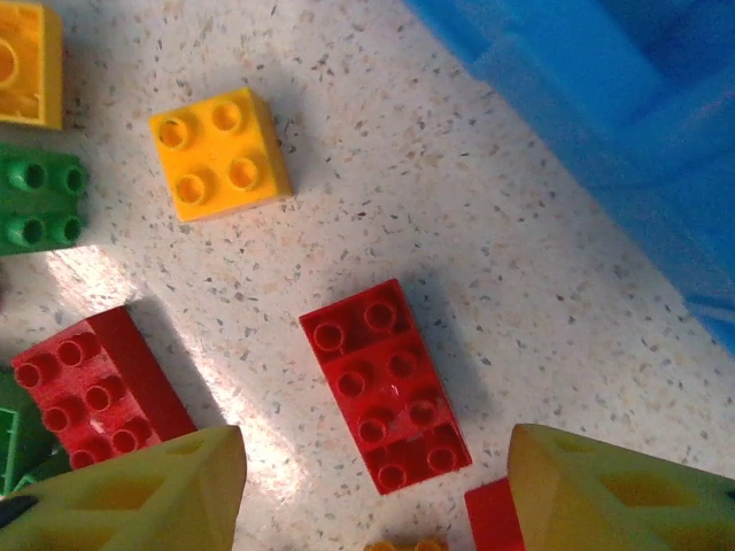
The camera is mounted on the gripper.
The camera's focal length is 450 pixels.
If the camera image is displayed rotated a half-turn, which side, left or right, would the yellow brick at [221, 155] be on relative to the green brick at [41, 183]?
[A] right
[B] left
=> [B] left
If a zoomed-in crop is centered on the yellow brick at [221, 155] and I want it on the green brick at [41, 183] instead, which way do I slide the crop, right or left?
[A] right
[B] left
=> [B] left
